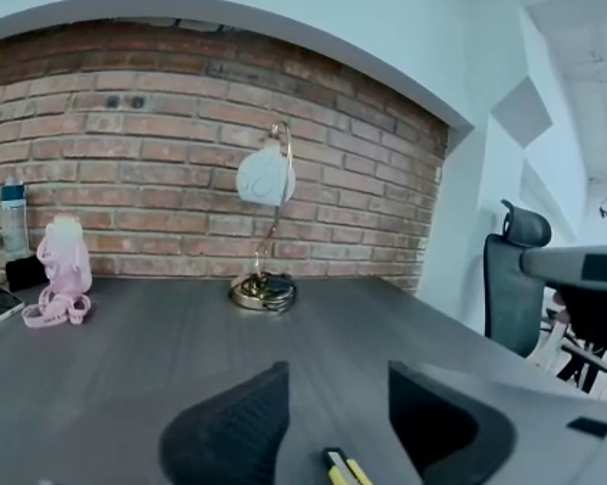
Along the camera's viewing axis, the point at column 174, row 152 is 498 mm out.
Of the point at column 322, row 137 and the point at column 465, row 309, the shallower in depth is the point at column 322, row 137.
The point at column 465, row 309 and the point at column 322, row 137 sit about 874 mm from each other.
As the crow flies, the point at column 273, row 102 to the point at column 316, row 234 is 397 mm.
